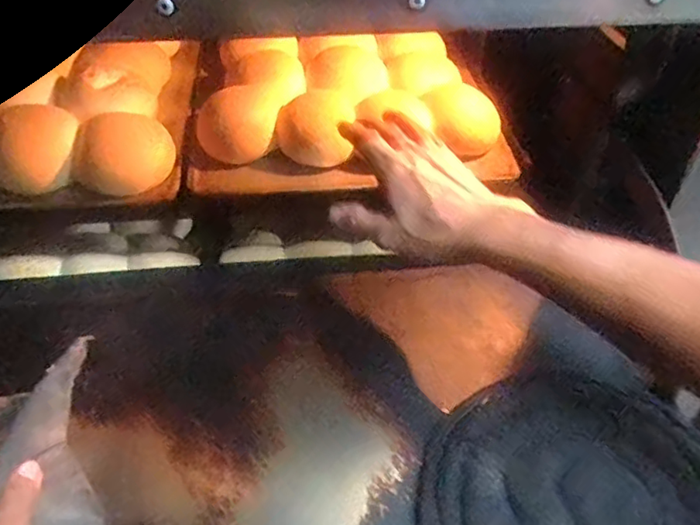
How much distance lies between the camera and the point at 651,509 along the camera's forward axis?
0.375 metres

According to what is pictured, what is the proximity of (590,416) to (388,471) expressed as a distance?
152 mm

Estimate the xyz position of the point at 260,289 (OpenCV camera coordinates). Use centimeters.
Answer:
(-8.1, 2.5, 53.8)

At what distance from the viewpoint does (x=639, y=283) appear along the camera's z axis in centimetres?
34.8

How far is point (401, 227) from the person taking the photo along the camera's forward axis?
43.3 centimetres

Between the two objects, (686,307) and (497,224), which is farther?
(497,224)

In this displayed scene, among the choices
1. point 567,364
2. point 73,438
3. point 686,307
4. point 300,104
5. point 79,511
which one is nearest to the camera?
point 686,307

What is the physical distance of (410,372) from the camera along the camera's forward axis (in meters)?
0.470

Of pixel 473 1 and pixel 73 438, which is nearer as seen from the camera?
pixel 473 1

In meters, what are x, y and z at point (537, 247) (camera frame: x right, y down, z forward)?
(0.121, -0.010, 0.381)

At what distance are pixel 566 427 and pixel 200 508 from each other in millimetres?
257

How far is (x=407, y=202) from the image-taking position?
0.429 metres

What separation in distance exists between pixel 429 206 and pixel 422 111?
0.724 feet

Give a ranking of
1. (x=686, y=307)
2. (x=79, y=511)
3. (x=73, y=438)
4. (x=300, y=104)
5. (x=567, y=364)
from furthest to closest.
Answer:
1. (x=300, y=104)
2. (x=567, y=364)
3. (x=73, y=438)
4. (x=79, y=511)
5. (x=686, y=307)

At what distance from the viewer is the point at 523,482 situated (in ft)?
1.267

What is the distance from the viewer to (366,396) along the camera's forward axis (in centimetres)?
45.2

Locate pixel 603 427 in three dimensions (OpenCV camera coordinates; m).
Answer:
(0.180, 0.117, 0.419)

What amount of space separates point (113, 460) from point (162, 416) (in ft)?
0.145

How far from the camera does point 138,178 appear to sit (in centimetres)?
57.6

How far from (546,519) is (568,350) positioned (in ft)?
0.491

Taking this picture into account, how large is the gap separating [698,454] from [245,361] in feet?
1.094

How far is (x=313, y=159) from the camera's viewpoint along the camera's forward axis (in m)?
0.587

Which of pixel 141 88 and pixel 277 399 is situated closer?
pixel 277 399
